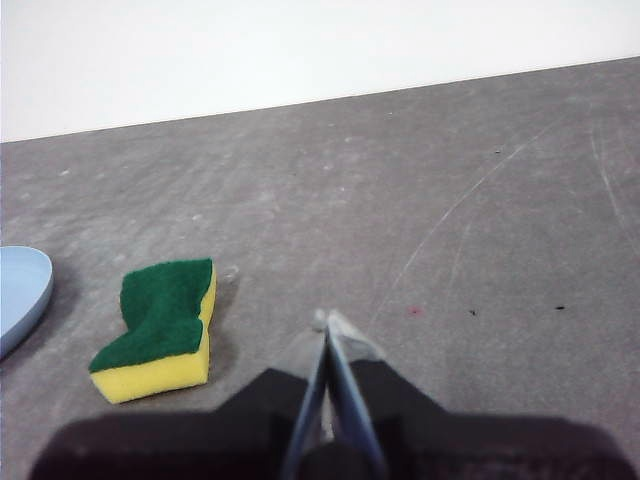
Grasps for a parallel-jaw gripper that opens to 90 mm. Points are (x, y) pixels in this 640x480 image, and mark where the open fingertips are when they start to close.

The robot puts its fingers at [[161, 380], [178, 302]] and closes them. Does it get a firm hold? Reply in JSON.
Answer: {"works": false, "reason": "too_narrow"}

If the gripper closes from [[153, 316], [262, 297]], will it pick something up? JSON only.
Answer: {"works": false, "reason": "finger_hits_object"}

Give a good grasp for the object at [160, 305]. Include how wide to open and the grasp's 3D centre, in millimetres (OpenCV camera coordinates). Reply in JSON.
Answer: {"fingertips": [[116, 328], [236, 297]], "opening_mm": 89, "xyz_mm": [-111, 55, 334]}

